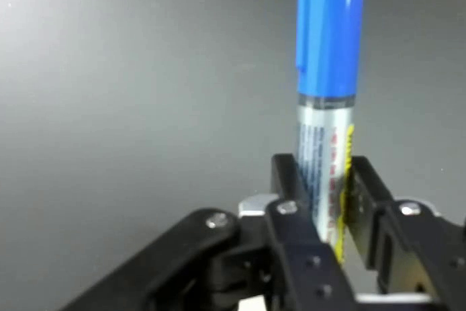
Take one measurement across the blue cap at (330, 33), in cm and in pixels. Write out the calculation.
True size: about 1.9 cm
Endpoints: (297, 32), (360, 34)
Apparent size = sqrt((360 - 297)^2 + (34 - 32)^2) = 63 px
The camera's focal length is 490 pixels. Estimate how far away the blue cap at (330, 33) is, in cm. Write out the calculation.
Distance from the camera = focal length * true size / apparent size = 490 * 1.9 / 63 = 14.8 cm
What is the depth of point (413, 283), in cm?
10.8
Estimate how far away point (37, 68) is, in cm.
34.9
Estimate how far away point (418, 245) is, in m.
0.108
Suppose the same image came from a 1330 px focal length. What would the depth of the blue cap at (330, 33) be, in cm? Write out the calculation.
Distance from the camera = focal length * true size / apparent size = 1330 * 1.9 / 63 = 40.1 cm
